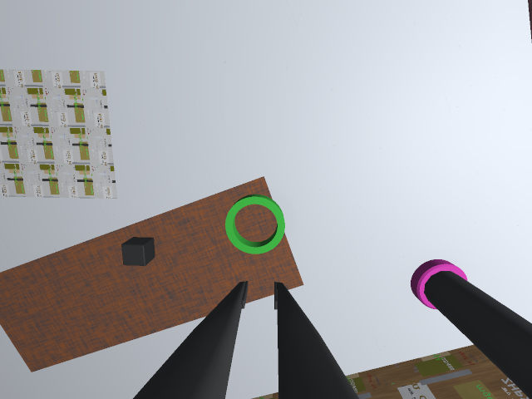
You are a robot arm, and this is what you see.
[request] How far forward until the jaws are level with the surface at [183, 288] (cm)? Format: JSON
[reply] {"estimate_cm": 27.0}
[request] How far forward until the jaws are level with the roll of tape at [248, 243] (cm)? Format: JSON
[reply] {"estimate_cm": 25.8}
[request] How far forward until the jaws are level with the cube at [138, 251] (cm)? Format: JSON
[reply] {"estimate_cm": 23.2}
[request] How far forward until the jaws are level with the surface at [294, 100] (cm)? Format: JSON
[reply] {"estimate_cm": 28.0}
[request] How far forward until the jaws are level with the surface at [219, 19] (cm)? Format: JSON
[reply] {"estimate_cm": 27.9}
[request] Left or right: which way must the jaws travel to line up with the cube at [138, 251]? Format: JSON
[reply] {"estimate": "left"}
